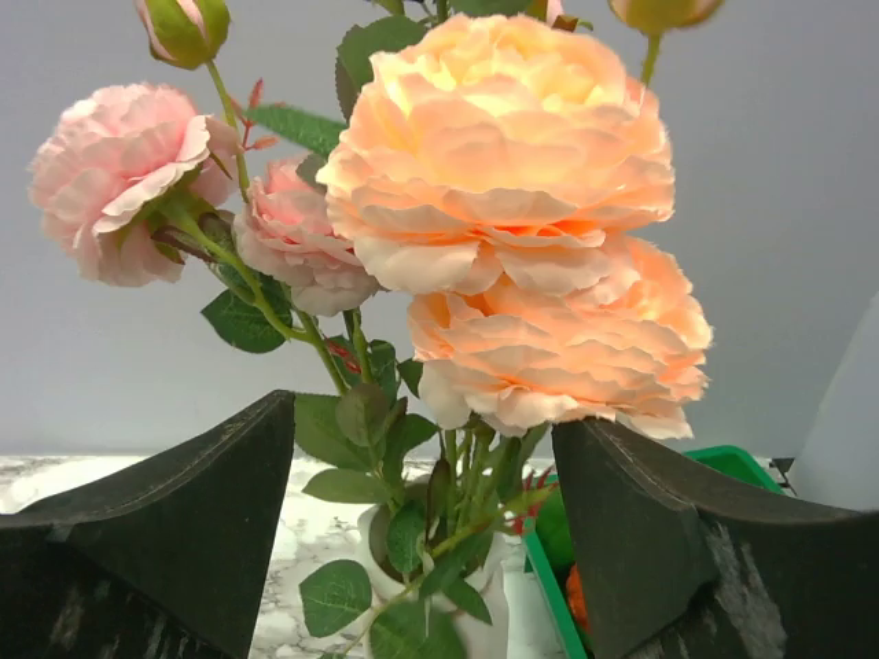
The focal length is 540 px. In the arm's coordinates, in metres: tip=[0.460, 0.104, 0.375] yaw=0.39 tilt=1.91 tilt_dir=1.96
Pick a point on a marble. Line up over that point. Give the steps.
Marble: pixel (319, 534)
Going straight down, the gripper lands at: (421, 403)
Gap right in the image ≈ -0.120 m
Gap up in the image ≈ 0.239 m, ignoring height (the point only appears below the landing spot because of the viewpoint)
Image right, in the arm's axes = (cos(yaw), sin(yaw)) = (cos(0.39), sin(0.39)) = (0.925, 0.380)
Image up, in the arm's axes = (-sin(yaw), cos(yaw)) = (-0.380, 0.925)
Move = gap right * image right + gap up * image up = -0.120 * (0.925, 0.380) + 0.239 * (-0.380, 0.925) = (-0.202, 0.175) m
New position = tip + move = (0.460, 0.104) + (-0.202, 0.175) = (0.258, 0.279) m
Length of the move = sqrt((-0.202)^2 + 0.175^2) = 0.267 m
Lined up before moving (within 0.02 m)? 0.267 >= 0.02, so no
